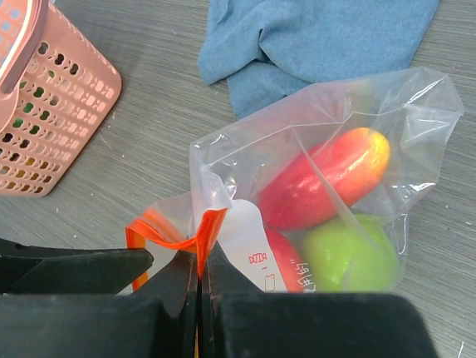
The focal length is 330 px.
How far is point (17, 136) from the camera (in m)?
0.388
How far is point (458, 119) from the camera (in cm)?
30.3
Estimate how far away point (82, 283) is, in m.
0.208
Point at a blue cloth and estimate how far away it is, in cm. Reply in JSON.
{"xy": [272, 47], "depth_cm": 34.2}
